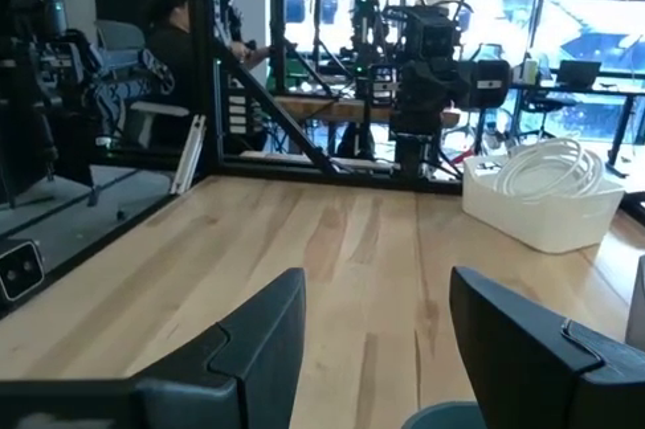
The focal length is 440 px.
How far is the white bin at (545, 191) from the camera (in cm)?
58.5
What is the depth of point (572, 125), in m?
3.795
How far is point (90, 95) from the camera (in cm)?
78.6
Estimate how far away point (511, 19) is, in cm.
362.2
